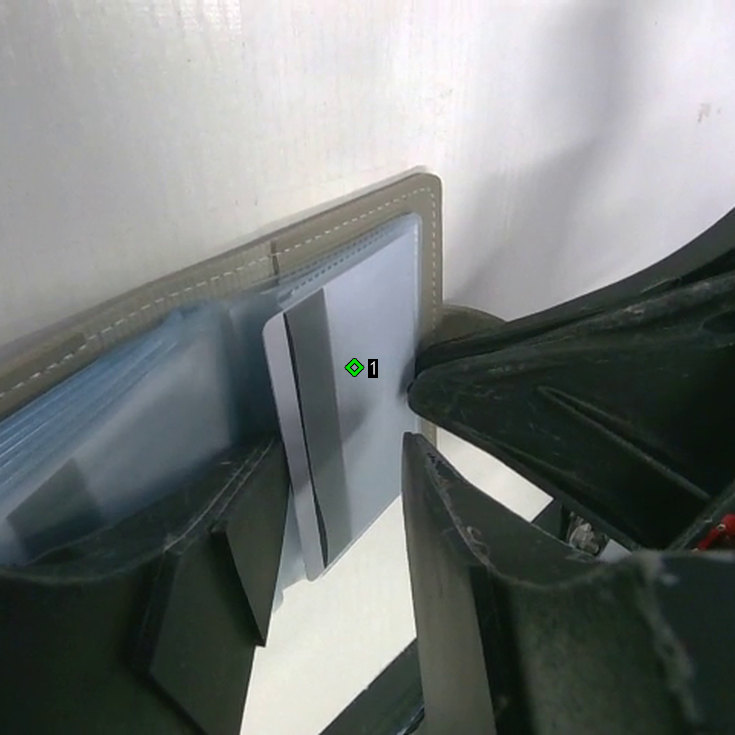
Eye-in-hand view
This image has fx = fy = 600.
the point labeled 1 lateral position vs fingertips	right: 0.004 metres
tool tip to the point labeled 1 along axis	0.017 metres
